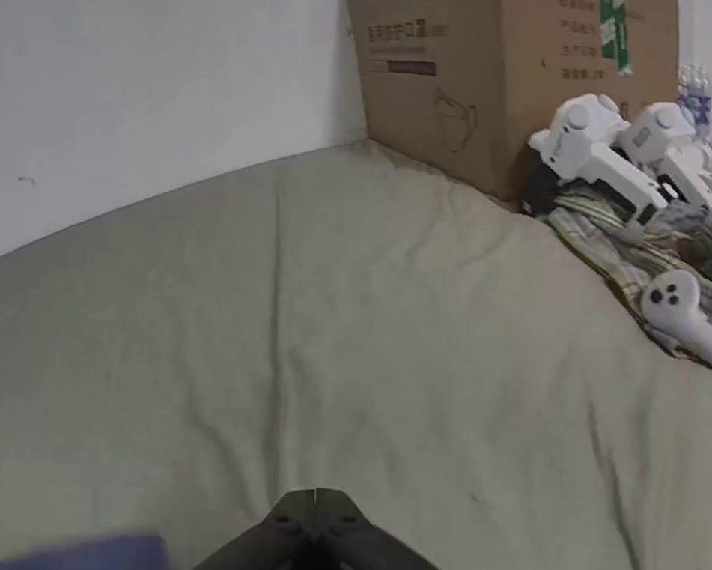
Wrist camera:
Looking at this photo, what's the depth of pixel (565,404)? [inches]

The depth is 12.5in.

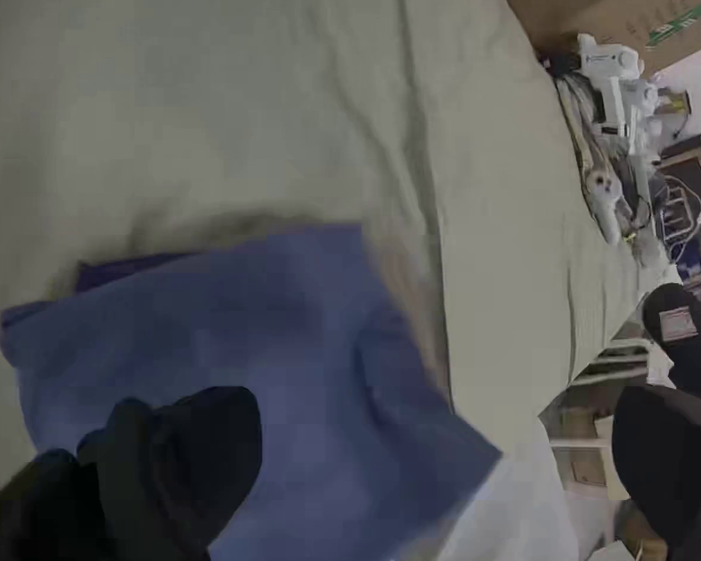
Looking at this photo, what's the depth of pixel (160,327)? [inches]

The depth is 6.4in.

